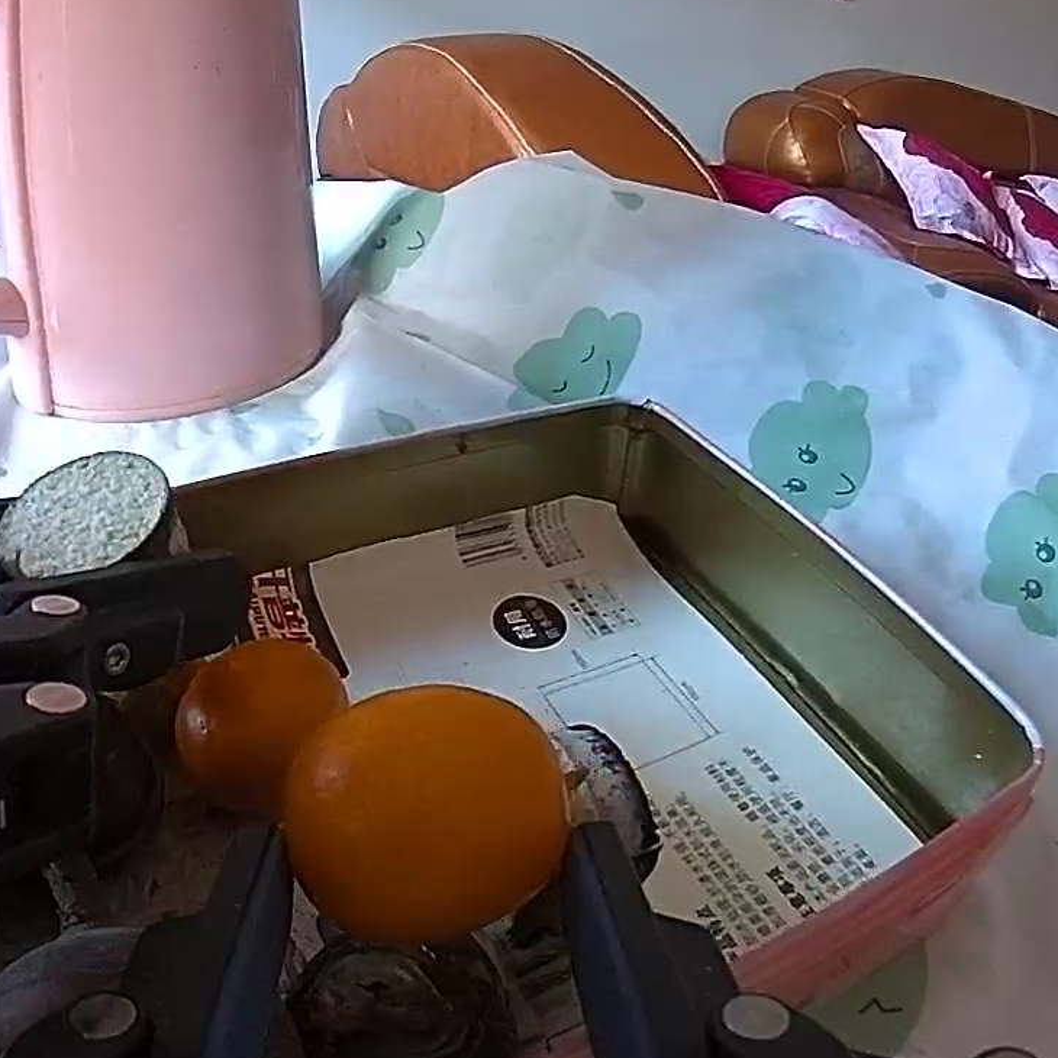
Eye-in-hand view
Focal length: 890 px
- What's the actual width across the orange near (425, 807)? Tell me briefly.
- 36 millimeters or so.
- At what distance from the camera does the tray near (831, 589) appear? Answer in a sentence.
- Its depth is about 185 millimeters.
